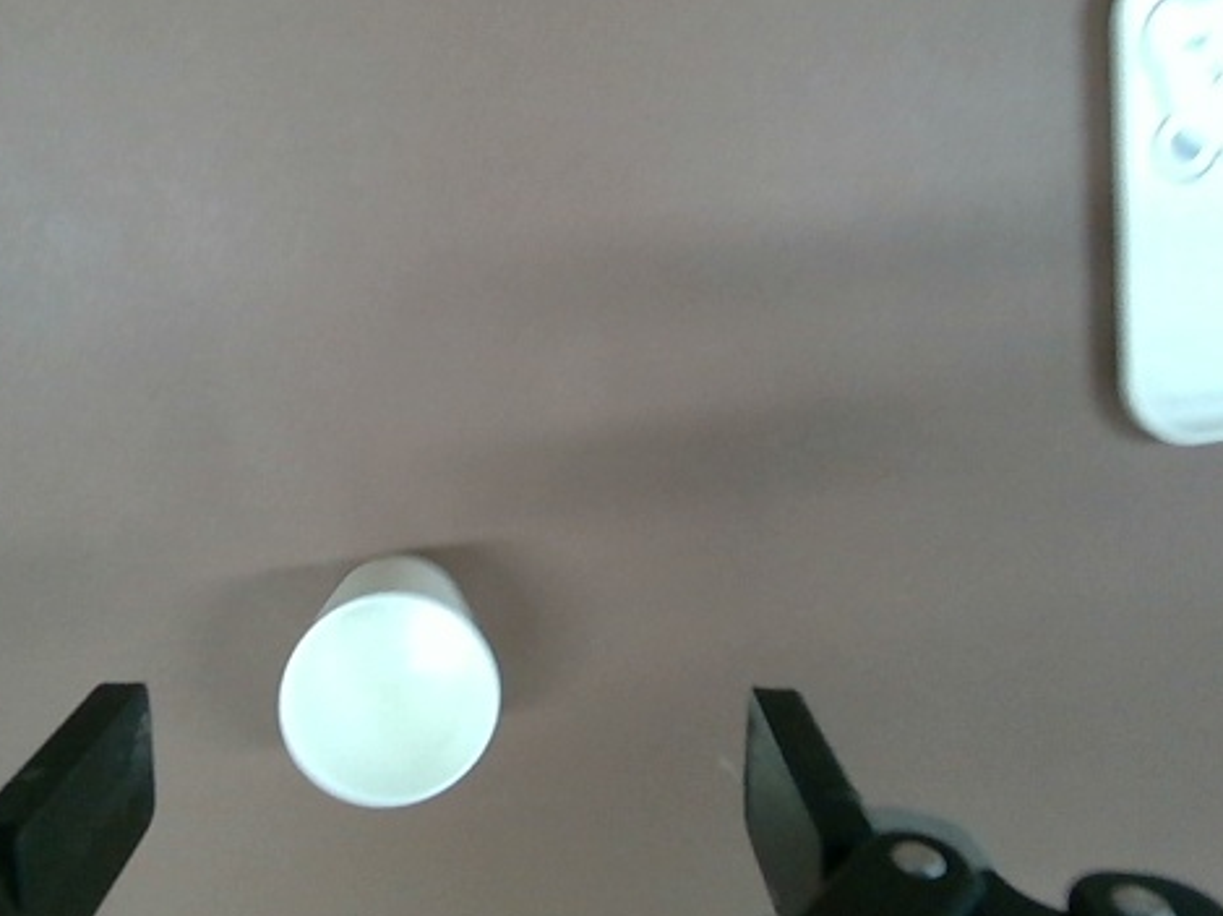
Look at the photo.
For the cup at x=389, y=698, the width is 0.074m.
From the lens, the cup at x=389, y=698 is about 0.349m away.
